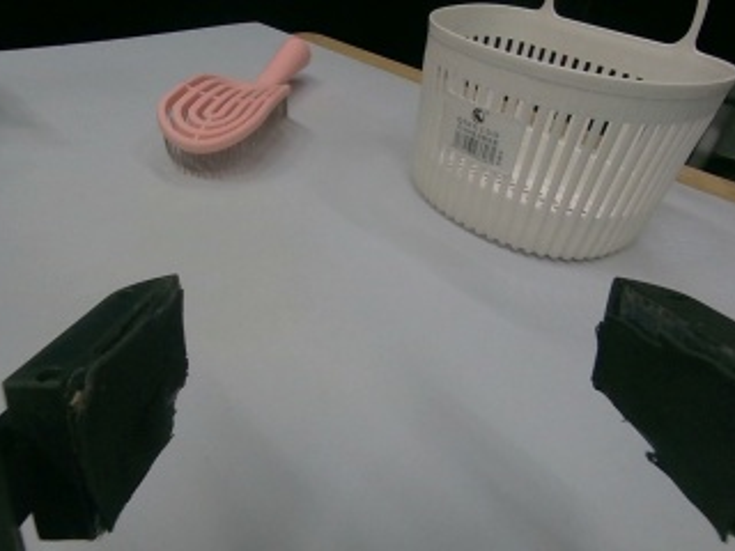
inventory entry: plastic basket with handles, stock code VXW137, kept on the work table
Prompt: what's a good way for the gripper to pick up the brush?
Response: close the jaws around its handle and keep clear of the bristles so they don't get bent.

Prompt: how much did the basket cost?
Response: i can't tell what it cost from the photo.

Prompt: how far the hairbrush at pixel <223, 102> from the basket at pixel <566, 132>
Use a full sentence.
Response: The hairbrush at pixel <223, 102> and the basket at pixel <566, 132> are 22.0 centimetres apart.

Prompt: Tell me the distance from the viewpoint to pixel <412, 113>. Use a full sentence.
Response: In camera coordinates, pixel <412, 113> has a depth of 44.5 centimetres.

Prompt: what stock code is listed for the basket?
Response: the basket's stock code is VXW137.

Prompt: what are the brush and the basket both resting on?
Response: a white tabletop

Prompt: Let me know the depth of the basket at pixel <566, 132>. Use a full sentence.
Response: Measured from the camera, the basket at pixel <566, 132> is 23.9 centimetres away.

